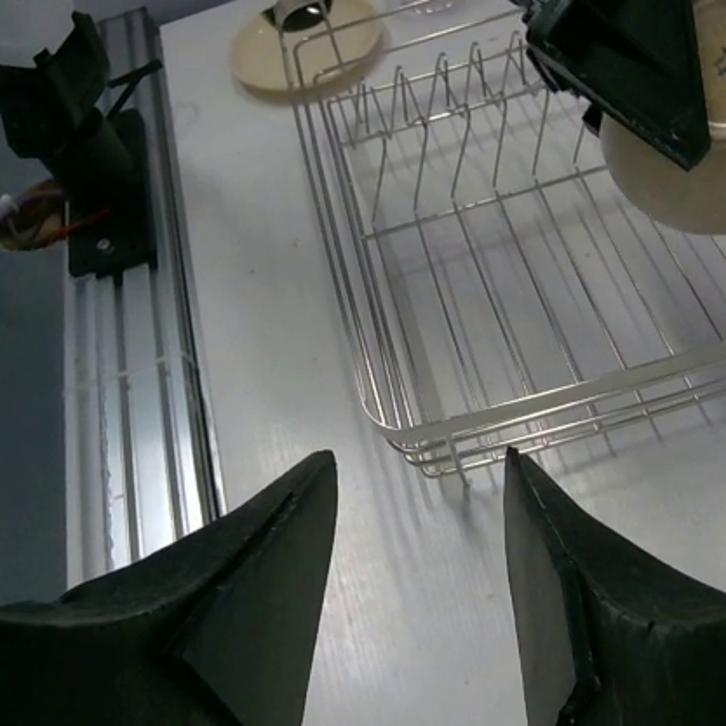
Determine whether the gripper lies to the right or left of the rack at pixel (523, 310) in image coordinates. Answer: left
If the gripper moves 50cm forward, will its fingertips undershoot the rack at pixel (523, 310)? Answer yes or no. Answer: No
